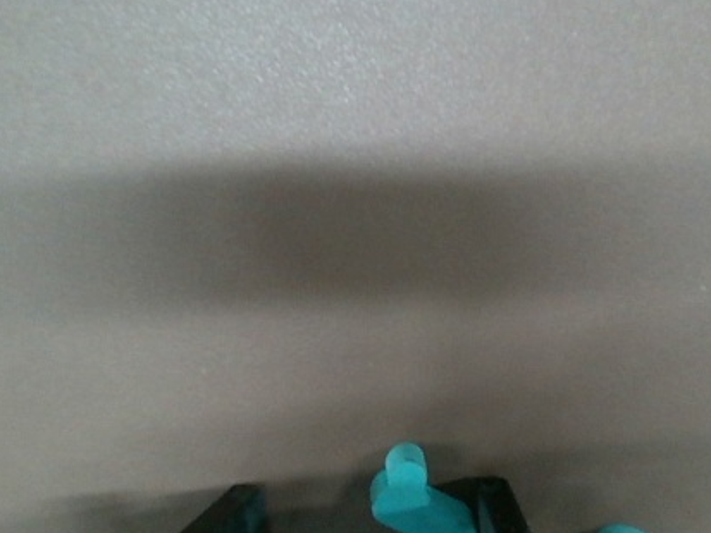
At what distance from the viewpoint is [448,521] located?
14.5cm

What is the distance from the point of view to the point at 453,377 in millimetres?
146

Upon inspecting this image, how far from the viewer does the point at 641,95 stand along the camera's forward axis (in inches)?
5.26

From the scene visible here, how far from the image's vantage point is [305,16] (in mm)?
132

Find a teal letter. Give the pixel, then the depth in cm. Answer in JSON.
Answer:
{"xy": [420, 511], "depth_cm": 14.3}

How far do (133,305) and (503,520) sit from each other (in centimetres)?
8.9

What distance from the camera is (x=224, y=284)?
14.3 cm

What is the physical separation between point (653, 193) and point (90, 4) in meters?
0.120

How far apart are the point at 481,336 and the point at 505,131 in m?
0.044

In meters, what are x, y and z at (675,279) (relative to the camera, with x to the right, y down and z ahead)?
(0.070, 0.003, 0.141)

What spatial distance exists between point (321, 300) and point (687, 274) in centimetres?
8.0

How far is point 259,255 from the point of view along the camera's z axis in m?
0.142

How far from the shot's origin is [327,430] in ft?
0.489

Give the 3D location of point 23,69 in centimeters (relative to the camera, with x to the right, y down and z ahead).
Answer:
(-6.5, -3.9, 13.5)

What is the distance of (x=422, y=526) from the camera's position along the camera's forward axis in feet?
0.471
